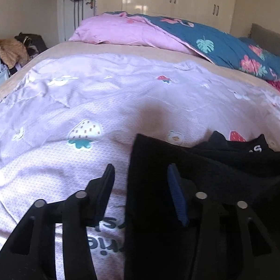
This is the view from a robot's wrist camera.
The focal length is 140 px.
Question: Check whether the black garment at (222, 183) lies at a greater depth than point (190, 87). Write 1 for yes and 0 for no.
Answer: 0

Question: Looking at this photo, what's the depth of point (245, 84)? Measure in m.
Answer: 0.487 meters.

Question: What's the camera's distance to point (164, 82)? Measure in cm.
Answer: 35.8 centimeters.

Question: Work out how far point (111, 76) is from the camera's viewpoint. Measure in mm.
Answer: 354 millimeters.

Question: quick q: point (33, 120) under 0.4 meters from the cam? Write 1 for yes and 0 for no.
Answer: 1

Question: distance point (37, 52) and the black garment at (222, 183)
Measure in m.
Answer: 2.067 meters.

